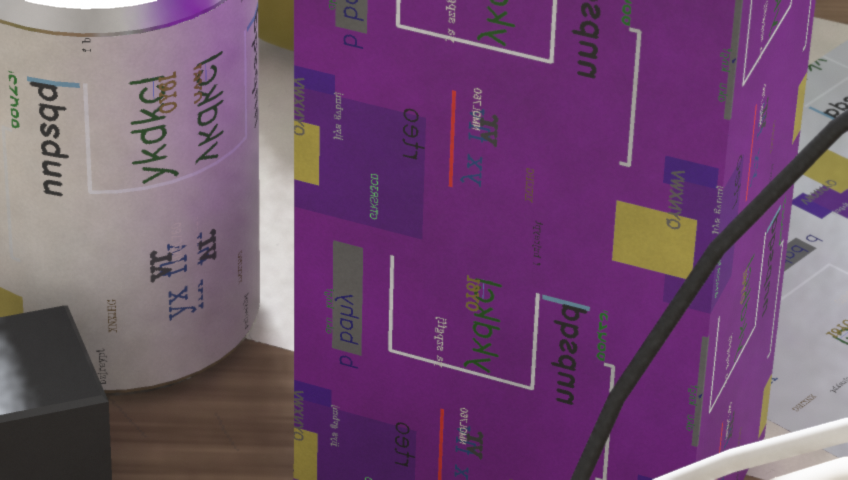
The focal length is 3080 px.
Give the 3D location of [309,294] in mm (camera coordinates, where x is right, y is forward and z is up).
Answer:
(-25, 683, -12)

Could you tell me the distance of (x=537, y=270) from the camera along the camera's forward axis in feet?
2.15

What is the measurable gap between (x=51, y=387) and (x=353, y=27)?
116mm

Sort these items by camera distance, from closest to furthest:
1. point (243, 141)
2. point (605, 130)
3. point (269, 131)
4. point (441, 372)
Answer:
point (605, 130)
point (441, 372)
point (243, 141)
point (269, 131)

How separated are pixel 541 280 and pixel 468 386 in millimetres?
37

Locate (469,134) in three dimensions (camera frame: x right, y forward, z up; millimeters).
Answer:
(9, 642, 22)

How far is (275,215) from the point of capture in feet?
2.66

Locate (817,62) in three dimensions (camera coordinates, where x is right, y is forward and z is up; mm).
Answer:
(112, 878, 51)

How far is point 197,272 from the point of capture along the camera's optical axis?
0.73 m

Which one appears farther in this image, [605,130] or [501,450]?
[501,450]

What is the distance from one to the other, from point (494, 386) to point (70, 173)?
0.11 meters

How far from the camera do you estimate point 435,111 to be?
2.107 feet

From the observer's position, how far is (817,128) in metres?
0.85

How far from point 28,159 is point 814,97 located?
0.840ft

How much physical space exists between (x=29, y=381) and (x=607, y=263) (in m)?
0.14

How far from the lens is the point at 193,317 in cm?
73.8

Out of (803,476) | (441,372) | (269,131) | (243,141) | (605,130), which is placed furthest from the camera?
(269,131)

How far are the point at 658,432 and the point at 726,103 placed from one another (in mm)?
88

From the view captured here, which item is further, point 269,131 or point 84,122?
point 269,131

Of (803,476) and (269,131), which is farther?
(269,131)

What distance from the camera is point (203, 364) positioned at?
74.8 centimetres

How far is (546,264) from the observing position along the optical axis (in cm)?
65.3

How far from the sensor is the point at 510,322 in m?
0.67
